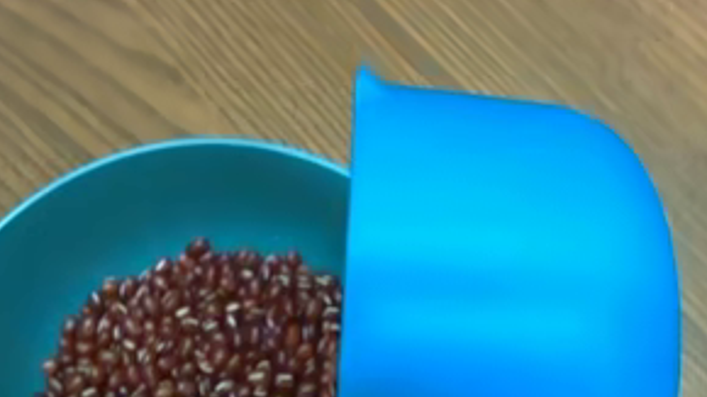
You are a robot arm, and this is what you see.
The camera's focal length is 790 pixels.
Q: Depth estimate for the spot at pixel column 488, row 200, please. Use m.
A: approximately 0.106 meters
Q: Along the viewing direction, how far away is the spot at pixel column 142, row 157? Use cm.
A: approximately 23.5 centimeters
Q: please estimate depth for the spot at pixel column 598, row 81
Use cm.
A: approximately 36.5 centimeters
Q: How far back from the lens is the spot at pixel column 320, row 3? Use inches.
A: approximately 14.8 inches
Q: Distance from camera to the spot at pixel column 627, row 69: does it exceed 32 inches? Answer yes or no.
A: no
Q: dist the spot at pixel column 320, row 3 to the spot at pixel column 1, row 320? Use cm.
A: approximately 20.7 centimeters
